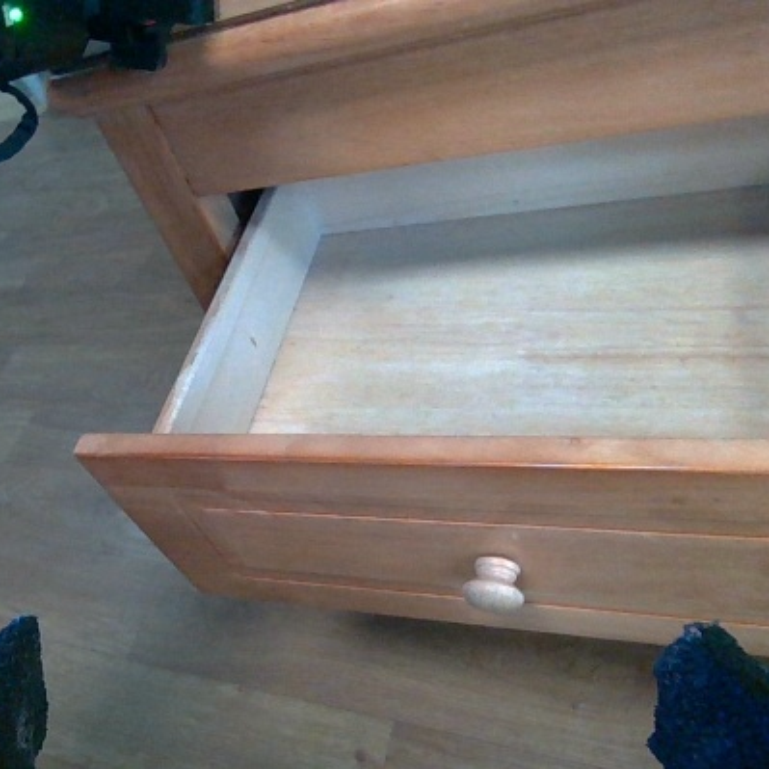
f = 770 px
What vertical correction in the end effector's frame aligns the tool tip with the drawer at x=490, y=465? Shift 6.4 cm down.
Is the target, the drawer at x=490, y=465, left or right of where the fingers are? Going by the photo, right.
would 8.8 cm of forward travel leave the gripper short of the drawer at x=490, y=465 yes
